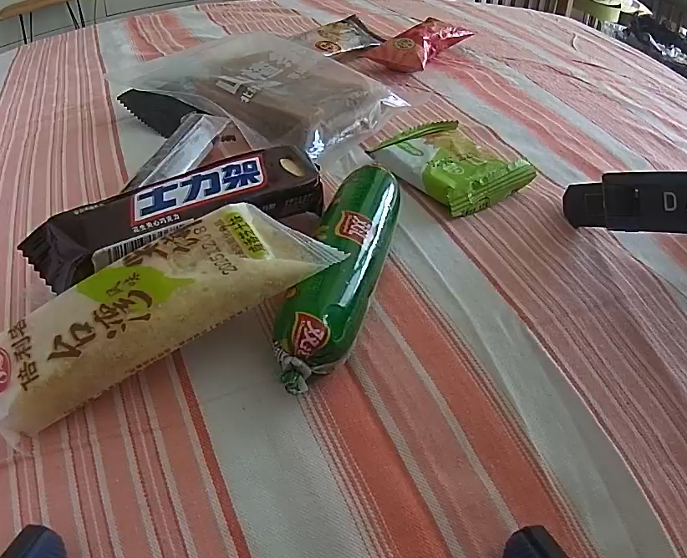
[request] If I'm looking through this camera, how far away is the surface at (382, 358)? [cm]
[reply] 14.6
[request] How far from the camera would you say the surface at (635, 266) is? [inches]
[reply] 7.8
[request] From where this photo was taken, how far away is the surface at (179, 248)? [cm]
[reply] 13.5
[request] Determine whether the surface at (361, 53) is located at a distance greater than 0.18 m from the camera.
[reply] yes
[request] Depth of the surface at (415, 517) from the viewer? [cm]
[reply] 11.1
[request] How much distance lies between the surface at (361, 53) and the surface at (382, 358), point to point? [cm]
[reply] 27.8
